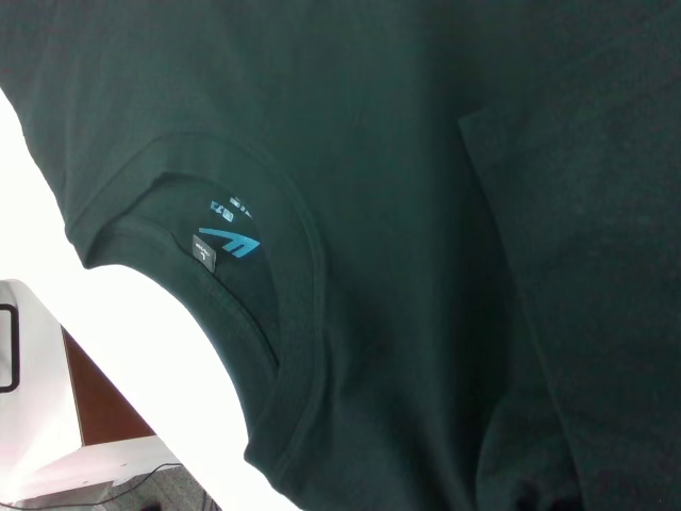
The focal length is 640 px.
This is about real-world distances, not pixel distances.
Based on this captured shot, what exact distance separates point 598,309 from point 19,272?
14.26 inches

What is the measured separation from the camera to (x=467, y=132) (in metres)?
0.248

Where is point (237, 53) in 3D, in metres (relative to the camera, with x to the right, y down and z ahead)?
(-0.054, -0.101, 0.321)

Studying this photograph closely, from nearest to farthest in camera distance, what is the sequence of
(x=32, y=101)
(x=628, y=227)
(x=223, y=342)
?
(x=628, y=227)
(x=223, y=342)
(x=32, y=101)

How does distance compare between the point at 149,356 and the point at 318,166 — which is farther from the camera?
the point at 149,356

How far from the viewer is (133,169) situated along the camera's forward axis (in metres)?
0.355

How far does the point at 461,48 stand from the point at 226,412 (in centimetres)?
19.5

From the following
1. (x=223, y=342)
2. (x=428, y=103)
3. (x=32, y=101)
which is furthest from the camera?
(x=32, y=101)

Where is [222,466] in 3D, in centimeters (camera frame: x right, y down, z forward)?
(-5.9, 9.9, 30.8)

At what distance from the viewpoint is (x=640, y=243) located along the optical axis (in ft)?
0.699

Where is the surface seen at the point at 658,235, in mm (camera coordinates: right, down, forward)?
(100, -7, 210)

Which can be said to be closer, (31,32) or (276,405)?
(276,405)

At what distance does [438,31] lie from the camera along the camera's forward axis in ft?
0.839

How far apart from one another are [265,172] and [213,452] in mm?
137

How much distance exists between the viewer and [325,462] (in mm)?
272

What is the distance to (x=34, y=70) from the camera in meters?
0.432

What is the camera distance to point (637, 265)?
21.3cm

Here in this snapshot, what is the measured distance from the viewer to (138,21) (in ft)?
1.191

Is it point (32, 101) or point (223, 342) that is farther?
point (32, 101)

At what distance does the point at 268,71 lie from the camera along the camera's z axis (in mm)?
310

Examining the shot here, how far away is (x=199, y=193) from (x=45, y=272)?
14.4 centimetres

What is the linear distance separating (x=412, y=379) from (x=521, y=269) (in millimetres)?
61

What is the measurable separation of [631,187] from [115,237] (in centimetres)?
26.8
